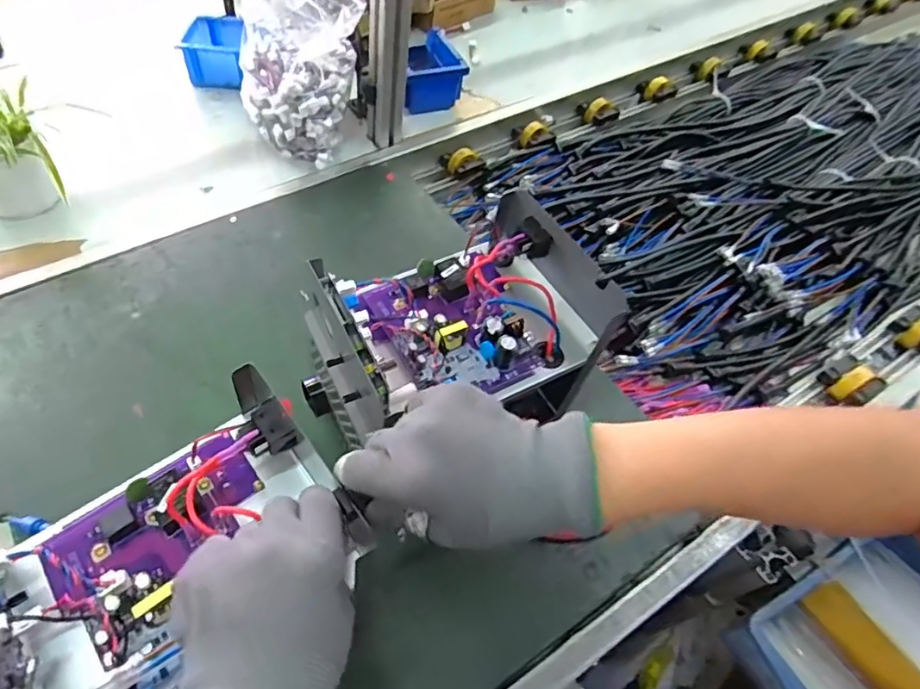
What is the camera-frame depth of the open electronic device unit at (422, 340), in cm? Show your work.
Edges: (304, 398), (622, 291)
Real span across the line of sight ≈ 27.2 cm
Apparent span = √((622 - 304)² + (398 - 291)²) = 336 px
Focal length ≈ 580 px
Distance from the camera = focal length · real span / apparent span = 580 · 27.2 / 336 = 47.0 cm
